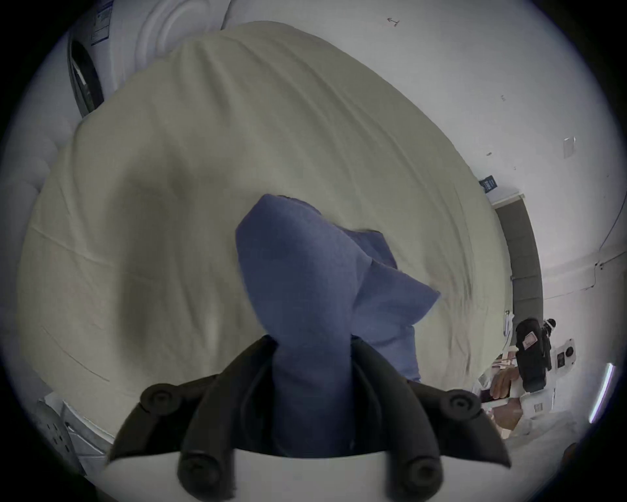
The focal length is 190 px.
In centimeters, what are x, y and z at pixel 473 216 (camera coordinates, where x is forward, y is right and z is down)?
(48.7, 56.4, -12.5)

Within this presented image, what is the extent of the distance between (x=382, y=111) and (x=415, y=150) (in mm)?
121

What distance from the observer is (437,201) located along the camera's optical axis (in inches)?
12.98

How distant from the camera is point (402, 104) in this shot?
18.45 inches

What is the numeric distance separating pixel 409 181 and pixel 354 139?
0.405 feet

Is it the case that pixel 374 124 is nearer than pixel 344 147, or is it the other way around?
pixel 344 147

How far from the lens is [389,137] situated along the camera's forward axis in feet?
0.980

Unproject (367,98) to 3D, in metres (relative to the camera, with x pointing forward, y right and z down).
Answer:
(0.320, 0.123, -0.354)

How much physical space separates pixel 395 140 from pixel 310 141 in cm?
22.0

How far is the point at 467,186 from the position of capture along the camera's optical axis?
0.577 metres

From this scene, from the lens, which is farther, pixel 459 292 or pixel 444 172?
pixel 444 172

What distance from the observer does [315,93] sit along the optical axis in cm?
23.4

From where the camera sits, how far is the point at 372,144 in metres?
0.258

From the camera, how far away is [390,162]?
27.0cm

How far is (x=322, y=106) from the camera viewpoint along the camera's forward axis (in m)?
0.229

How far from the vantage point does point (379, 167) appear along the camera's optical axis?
0.248 m

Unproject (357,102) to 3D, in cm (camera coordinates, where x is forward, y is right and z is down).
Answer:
(28.7, 8.7, -29.9)

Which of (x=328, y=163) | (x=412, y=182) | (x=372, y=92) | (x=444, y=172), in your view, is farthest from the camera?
(x=444, y=172)

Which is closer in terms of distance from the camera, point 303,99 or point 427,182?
point 303,99

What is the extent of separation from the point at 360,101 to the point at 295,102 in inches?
7.18

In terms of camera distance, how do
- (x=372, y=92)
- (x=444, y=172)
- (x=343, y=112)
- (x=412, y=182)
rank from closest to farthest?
1. (x=343, y=112)
2. (x=412, y=182)
3. (x=372, y=92)
4. (x=444, y=172)

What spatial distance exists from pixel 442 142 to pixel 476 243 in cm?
45.5

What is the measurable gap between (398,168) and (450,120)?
881 millimetres
